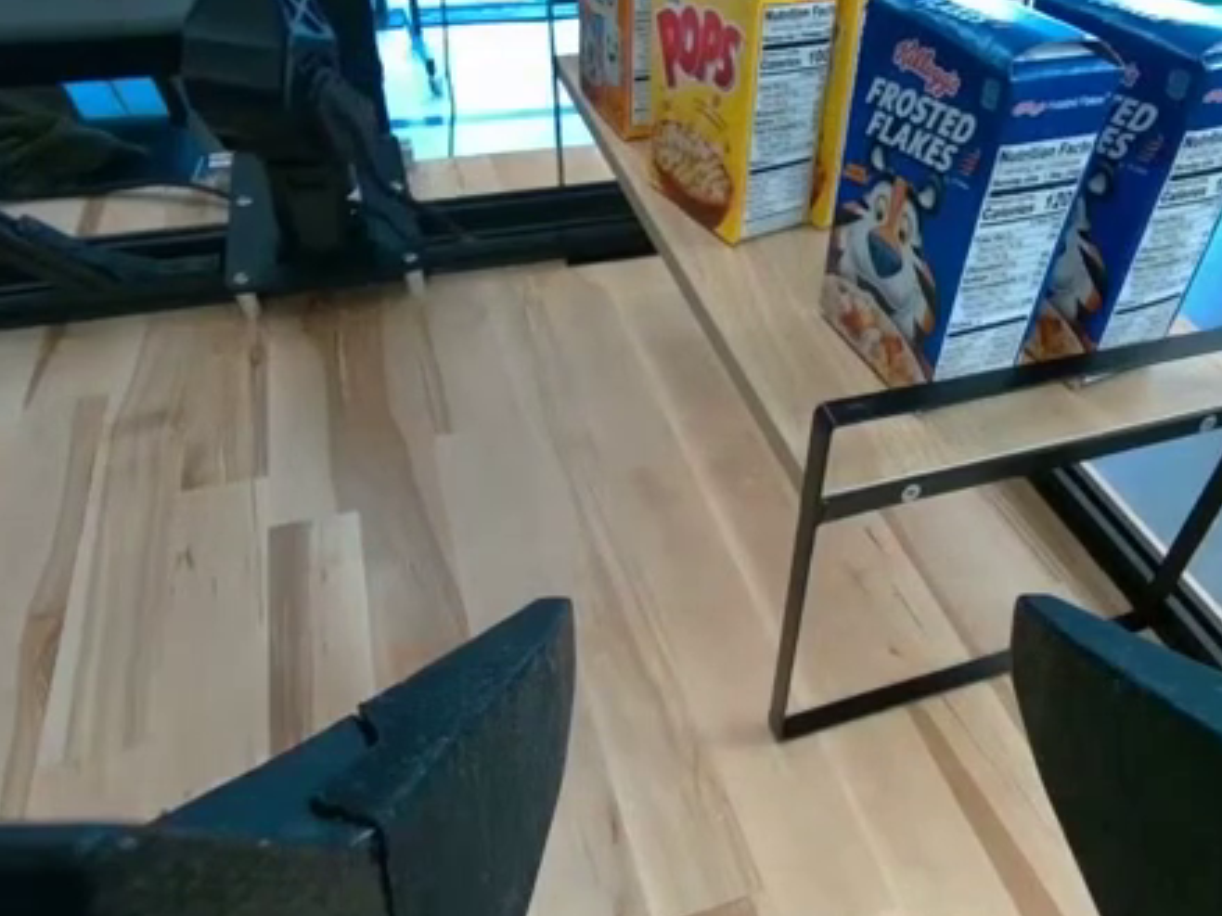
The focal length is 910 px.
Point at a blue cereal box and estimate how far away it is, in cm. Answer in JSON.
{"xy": [984, 82], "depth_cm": 25.3}
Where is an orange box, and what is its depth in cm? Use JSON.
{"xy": [599, 76], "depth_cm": 48.5}
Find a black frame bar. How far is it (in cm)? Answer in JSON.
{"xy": [1167, 611], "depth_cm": 44.1}
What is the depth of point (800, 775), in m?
0.383
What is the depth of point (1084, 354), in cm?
32.0
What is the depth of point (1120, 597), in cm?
46.4
